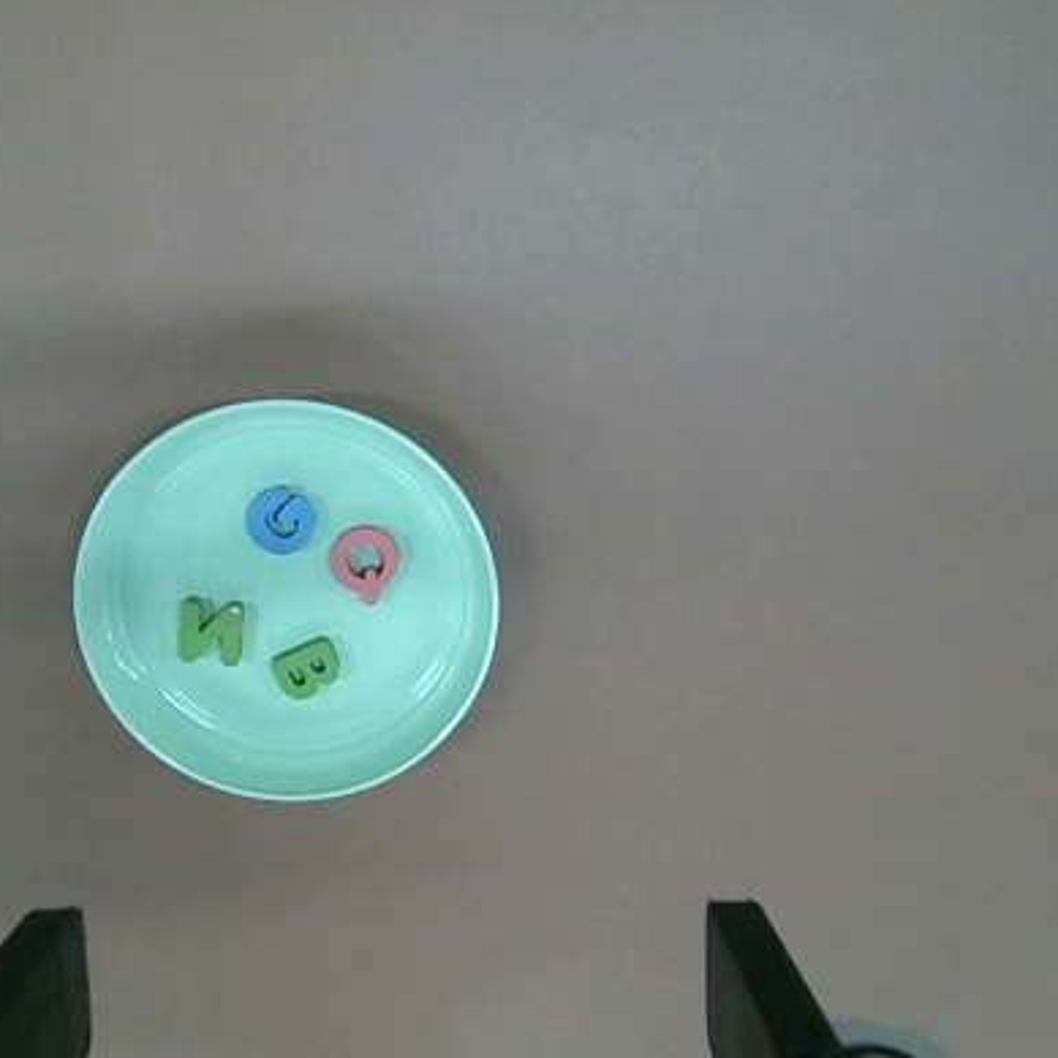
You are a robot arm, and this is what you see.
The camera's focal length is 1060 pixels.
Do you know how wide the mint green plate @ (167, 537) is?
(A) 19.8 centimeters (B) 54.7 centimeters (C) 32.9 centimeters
A
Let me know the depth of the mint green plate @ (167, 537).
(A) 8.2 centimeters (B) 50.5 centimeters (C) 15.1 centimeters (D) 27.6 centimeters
B
